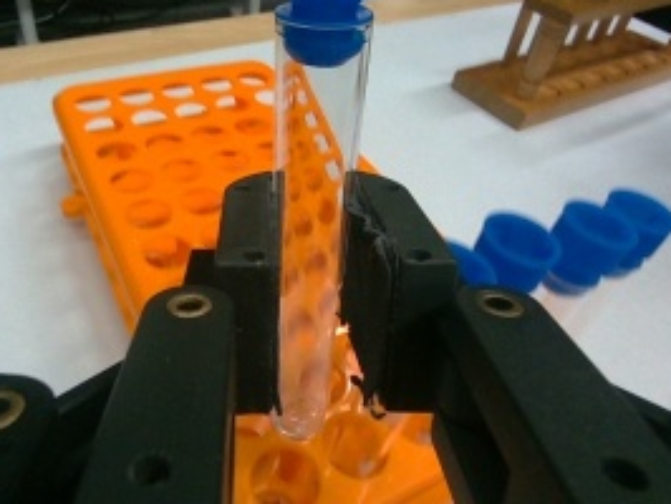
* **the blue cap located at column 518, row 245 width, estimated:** 1.4cm
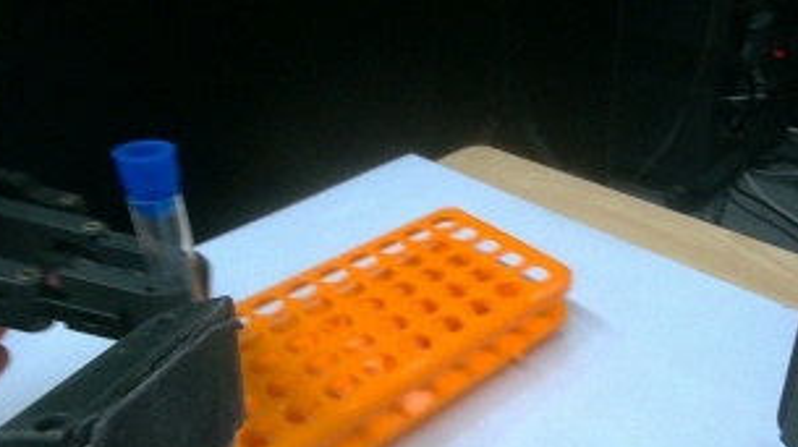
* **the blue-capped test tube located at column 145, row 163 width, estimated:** 1.5cm
